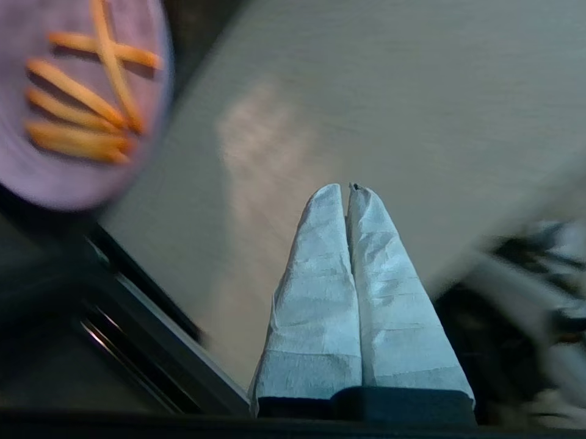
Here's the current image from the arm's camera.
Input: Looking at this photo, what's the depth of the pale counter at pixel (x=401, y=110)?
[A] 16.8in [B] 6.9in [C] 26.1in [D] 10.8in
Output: D
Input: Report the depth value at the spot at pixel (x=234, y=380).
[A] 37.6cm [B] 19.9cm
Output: A
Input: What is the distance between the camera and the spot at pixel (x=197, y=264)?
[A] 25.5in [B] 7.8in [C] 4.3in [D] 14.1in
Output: D
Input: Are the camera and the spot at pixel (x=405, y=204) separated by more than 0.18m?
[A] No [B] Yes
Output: B
